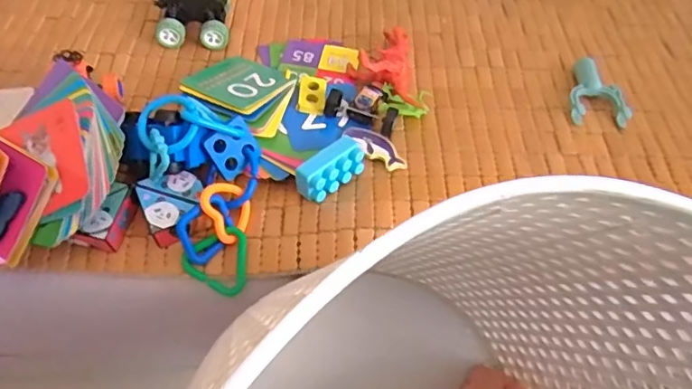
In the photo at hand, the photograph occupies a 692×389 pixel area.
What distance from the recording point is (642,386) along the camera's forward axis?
0.38m

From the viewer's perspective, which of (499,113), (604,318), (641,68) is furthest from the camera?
(641,68)

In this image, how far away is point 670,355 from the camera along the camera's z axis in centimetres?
33.7

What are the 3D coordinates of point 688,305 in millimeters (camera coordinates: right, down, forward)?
(180, 58, 297)

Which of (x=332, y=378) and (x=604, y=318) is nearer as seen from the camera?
(x=604, y=318)

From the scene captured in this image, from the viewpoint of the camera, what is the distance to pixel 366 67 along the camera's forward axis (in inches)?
24.79

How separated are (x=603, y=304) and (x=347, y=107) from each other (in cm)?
34.2

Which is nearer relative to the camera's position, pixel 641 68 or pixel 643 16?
pixel 641 68

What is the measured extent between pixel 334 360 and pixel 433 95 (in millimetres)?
305

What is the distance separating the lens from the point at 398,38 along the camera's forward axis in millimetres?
670

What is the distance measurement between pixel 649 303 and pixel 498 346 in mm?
209

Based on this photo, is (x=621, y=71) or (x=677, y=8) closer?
(x=621, y=71)

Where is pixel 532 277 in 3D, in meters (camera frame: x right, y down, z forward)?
(0.123, 0.055, 0.373)

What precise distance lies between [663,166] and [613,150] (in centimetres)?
5.0

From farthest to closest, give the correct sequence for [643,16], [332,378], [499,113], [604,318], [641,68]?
1. [643,16]
2. [641,68]
3. [499,113]
4. [332,378]
5. [604,318]

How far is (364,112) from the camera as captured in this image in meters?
0.60

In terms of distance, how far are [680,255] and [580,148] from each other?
344 mm

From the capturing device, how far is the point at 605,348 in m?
0.39

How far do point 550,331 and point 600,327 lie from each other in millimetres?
55

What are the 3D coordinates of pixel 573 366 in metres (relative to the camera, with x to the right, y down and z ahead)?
(0.173, 0.131, 0.430)

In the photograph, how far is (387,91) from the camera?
2.046 feet

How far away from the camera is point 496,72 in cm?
66.1

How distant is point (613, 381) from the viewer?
39.8 cm
